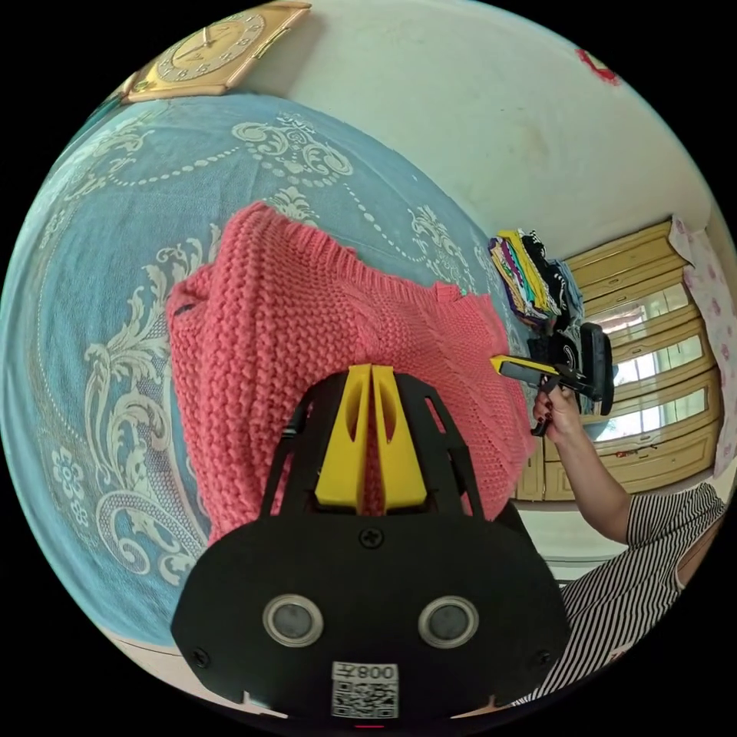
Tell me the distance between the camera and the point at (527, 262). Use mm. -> 716 mm.
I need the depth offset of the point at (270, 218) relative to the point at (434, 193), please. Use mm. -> -454 mm.
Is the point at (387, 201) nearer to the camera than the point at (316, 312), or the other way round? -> The point at (316, 312).
